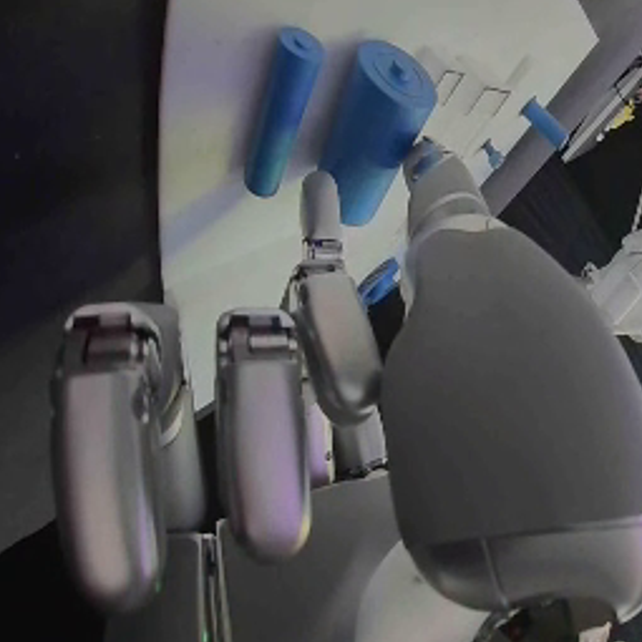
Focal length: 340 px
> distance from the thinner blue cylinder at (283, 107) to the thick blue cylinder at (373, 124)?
3 cm
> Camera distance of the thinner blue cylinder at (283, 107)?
9 cm
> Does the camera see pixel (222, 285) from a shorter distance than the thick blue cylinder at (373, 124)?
no
